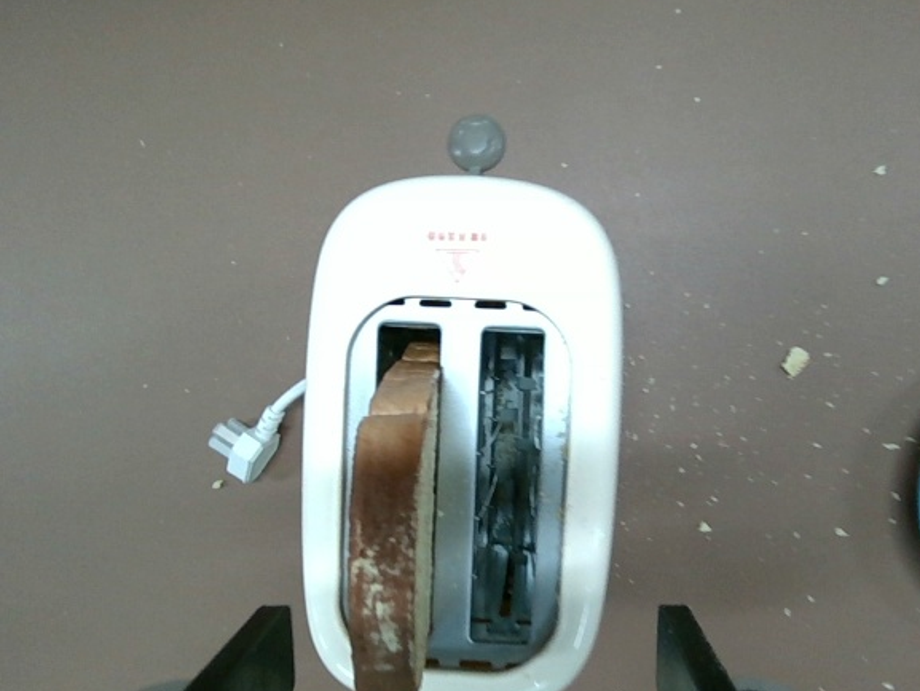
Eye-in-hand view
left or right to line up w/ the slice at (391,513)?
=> left
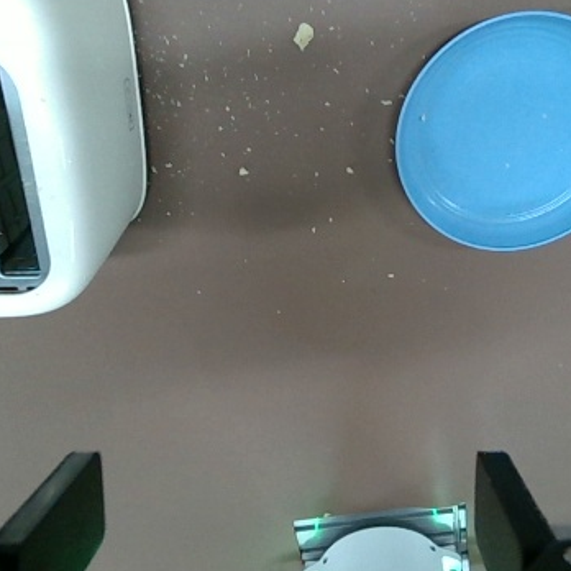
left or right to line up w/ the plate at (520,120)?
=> right
